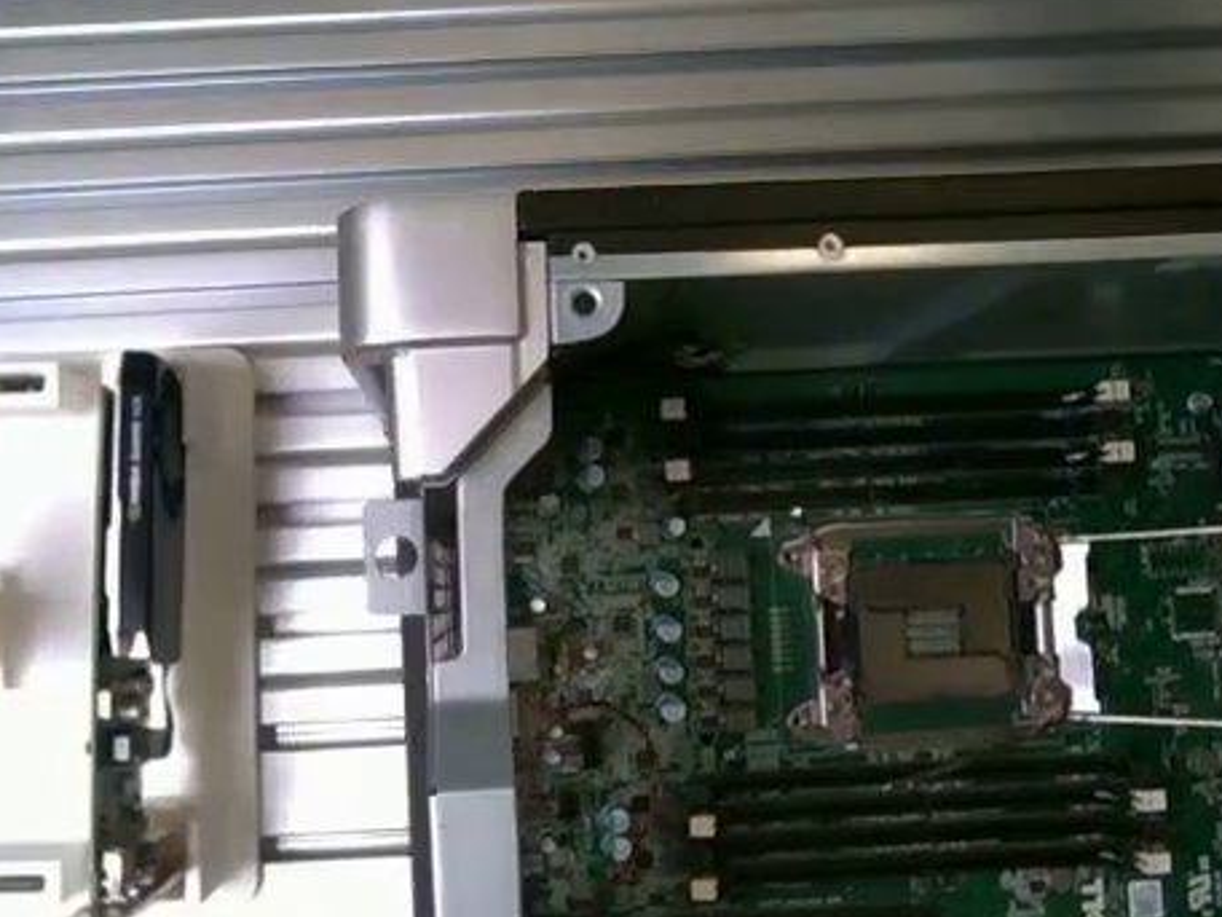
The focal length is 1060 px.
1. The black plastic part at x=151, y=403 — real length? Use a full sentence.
The estimate for the length of the black plastic part at x=151, y=403 is 3.5 in.
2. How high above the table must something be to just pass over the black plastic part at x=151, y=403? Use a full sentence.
Measured up from the table, the highest point of the black plastic part at x=151, y=403 is at 3.1 in.
